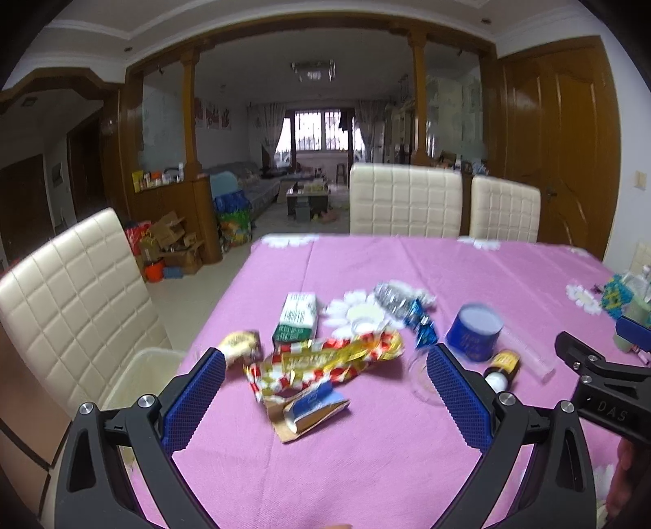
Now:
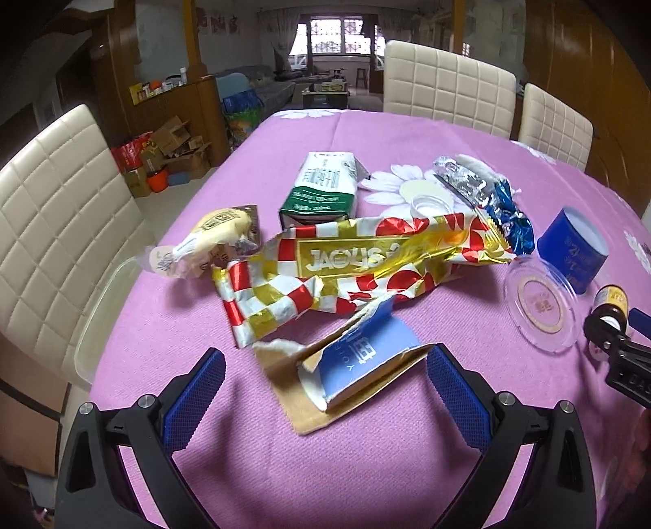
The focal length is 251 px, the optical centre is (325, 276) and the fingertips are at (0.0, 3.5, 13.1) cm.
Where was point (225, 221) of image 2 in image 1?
[243, 342]
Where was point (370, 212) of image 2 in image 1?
[325, 332]
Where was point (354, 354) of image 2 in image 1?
[311, 406]
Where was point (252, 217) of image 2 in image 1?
[256, 338]
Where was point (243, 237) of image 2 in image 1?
[253, 350]
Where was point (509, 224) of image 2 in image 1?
[418, 328]
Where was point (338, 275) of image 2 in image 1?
[303, 370]
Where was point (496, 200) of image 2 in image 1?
[411, 313]
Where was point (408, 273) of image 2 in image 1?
[339, 368]
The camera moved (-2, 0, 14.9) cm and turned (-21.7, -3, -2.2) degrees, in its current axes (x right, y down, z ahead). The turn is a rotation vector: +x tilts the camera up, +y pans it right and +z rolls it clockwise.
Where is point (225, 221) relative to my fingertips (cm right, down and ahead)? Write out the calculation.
In image 1: (243, 342)
Lens distortion: small
Without the rotation = (243, 342) rotated by (21.7, 3, 2.2) degrees = (259, 242)
Parallax in x = 259 - 225 = 34 px
Pixels from centre = 259 - 325 = -66 px
Depth = (focal length * move right - pixels from centre * move ahead) / parallax = (251 * (-2) - (-66) * 14.9) / 34 = (-502 - (-983.4)) / 34 = 481.4 / 34 = 14.2 cm
Right of the camera ≈ -6.0 cm
Down from the camera ≈ -3.3 cm
From the fingertips = (right, down, depth) - fingertips = (-6.0, -3.3, 14.2) - (0.0, 3.5, 13.1) = (-6.0, -6.8, 1.1) cm
If I closed now, would that point be between the fingertips? no
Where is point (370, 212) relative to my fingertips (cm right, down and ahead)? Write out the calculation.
In image 1: (325, 332)
Lens distortion: small
Without the rotation = (325, 332) rotated by (21.7, 3, 2.2) degrees = (338, 236)
Parallax in x = 338 - 370 = -32 px
Pixels from centre = 338 - 325 = 13 px
Depth = (focal length * move right - pixels from centre * move ahead) / parallax = (251 * (-2) - 13 * 14.9) / (-32) = (-502 - 193.7) / (-32) = -695.7 / (-32) = 21.7 cm
Right of the camera ≈ 4.1 cm
Down from the camera ≈ -5.7 cm
From the fingertips = (right, down, depth) - fingertips = (4.1, -5.7, 21.7) - (0.0, 3.5, 13.1) = (4.1, -9.2, 8.6) cm
If I closed now, would that point be between the fingertips? no
